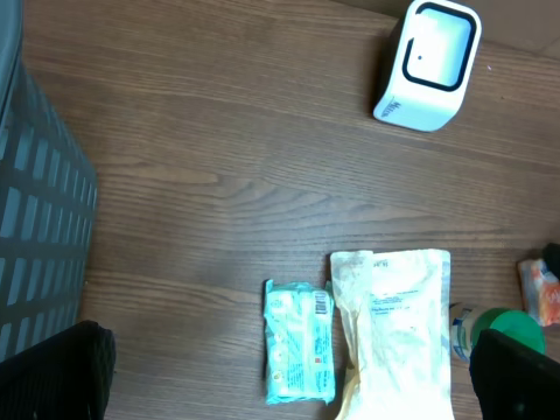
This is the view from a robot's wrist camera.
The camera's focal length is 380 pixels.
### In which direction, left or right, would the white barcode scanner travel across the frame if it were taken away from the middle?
right

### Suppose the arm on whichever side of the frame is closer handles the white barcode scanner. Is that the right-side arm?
yes

